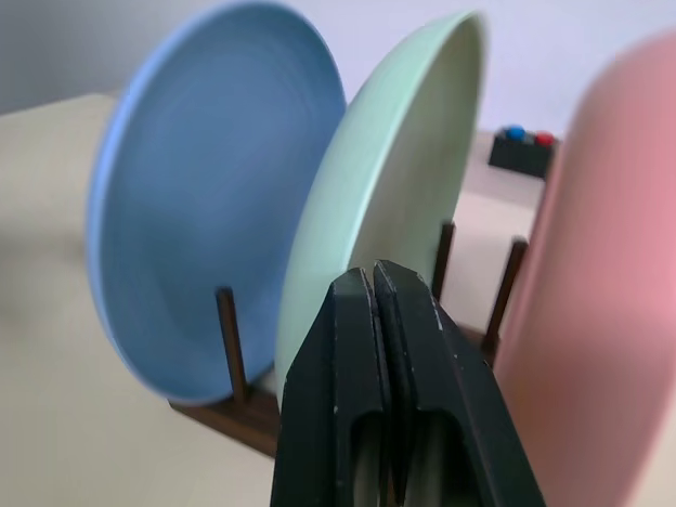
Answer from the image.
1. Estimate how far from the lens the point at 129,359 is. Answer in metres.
0.151m
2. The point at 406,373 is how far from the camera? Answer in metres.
0.062m
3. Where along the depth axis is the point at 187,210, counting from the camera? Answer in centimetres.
18.3cm
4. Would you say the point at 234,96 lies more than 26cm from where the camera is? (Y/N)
N
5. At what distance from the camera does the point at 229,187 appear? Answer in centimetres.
20.4cm
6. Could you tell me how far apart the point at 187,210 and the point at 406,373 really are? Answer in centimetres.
14.6cm
